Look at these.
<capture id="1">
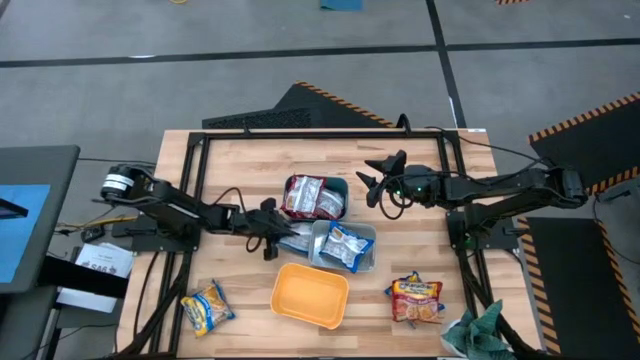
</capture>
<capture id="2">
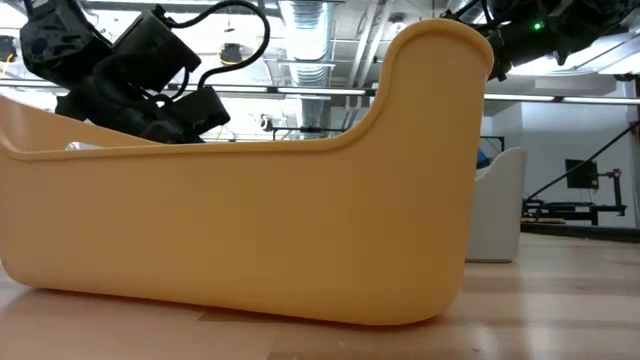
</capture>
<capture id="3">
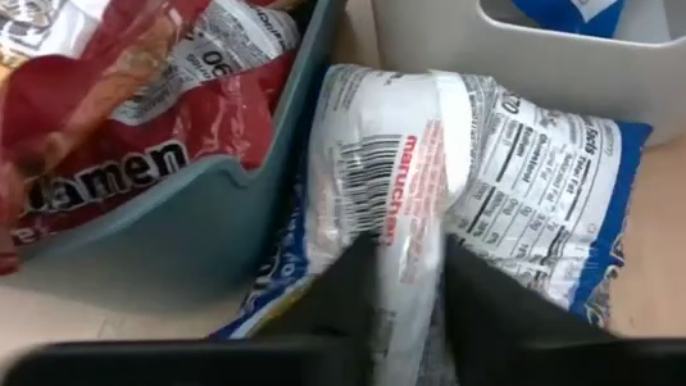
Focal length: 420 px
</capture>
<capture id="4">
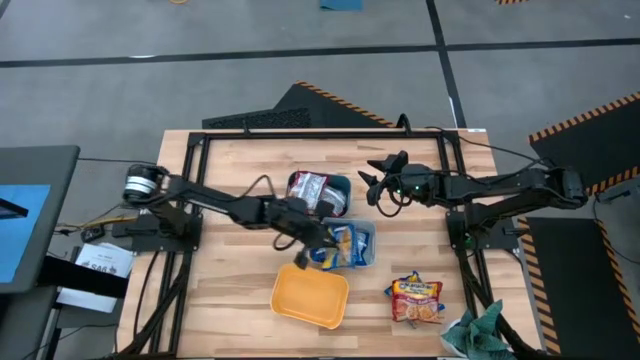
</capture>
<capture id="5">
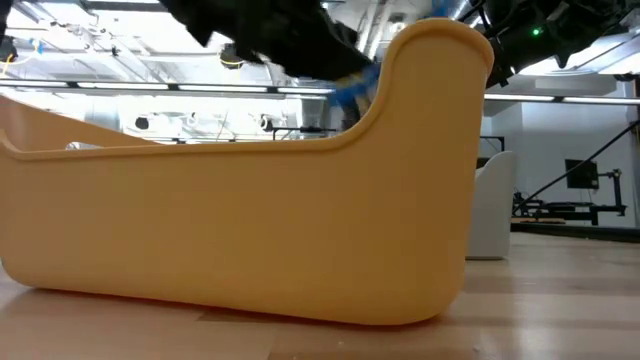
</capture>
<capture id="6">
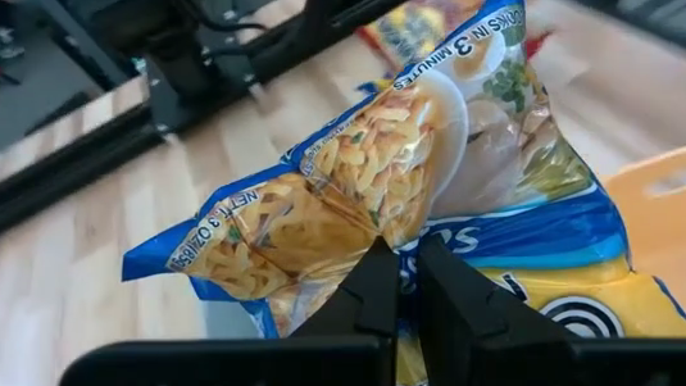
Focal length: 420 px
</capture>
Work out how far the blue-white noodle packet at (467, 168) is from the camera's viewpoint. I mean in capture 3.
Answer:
Close to 0.098 m.
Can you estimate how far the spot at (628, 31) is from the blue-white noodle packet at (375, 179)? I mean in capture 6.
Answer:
Looks like 0.355 m.
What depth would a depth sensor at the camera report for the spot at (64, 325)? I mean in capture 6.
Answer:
It's about 0.343 m away.
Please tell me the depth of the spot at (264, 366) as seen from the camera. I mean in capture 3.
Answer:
0.036 m, roughly.
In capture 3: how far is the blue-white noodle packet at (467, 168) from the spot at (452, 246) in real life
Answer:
Straight line: 0.019 m.
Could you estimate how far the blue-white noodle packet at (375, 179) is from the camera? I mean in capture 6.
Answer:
Estimated at 0.106 m.
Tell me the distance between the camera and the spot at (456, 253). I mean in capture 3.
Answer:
Estimated at 0.091 m.
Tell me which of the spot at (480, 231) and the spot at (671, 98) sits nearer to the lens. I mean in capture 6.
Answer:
Going with the spot at (480, 231).
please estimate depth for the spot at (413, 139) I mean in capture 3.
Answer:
Its depth is about 0.099 m.
